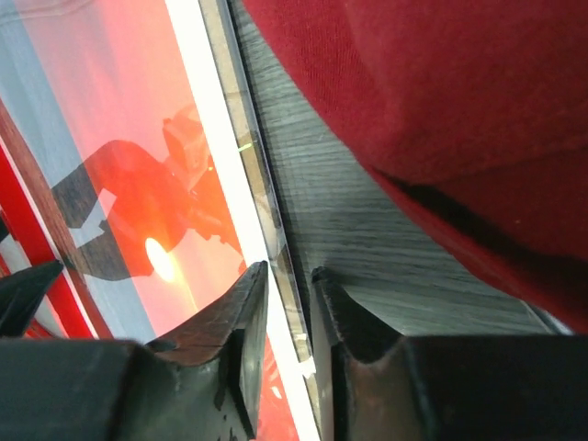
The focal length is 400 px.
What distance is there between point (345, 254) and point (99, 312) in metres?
0.297

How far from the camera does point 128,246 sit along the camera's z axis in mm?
250

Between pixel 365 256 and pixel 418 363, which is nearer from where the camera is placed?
pixel 418 363

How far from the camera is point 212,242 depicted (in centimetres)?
18.4

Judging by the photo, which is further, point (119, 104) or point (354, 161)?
point (119, 104)

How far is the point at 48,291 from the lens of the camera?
1.226ft

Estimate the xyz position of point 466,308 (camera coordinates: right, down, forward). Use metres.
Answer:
(0.050, 0.026, 0.115)

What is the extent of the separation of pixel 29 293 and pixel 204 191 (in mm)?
260

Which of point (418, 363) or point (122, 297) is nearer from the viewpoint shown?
point (418, 363)

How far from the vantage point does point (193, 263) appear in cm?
20.5

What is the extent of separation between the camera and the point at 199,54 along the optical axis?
0.140 metres

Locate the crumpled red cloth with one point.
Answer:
(509,92)

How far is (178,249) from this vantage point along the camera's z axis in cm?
20.8

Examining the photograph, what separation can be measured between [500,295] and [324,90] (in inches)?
2.86

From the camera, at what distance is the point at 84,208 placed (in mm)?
272

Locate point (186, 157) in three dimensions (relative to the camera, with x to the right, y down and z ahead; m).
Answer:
(-0.046, -0.027, 0.170)

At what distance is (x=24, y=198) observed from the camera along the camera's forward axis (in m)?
0.349

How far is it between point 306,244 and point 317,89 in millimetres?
61
